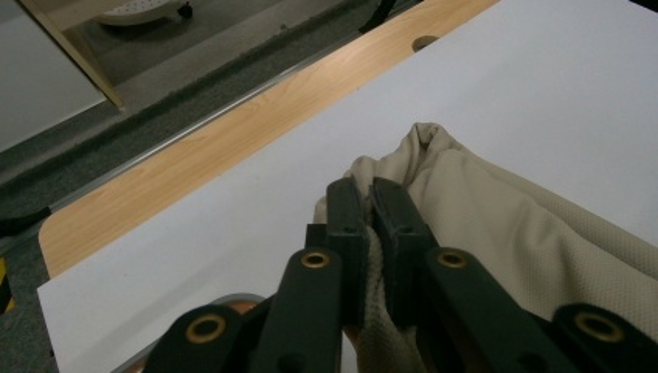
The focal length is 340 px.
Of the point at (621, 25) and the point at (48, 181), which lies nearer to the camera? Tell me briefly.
The point at (621, 25) is nearer.
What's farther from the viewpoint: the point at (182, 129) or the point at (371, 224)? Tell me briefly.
Farther: the point at (182, 129)
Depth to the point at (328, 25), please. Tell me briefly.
57.7 in from the camera.
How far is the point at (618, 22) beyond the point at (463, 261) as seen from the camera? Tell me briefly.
Roughly 15.1 in farther from the camera.
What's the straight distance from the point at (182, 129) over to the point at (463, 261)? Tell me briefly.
I'd say 51.6 in.
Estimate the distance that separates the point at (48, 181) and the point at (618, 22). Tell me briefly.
~60.7 in
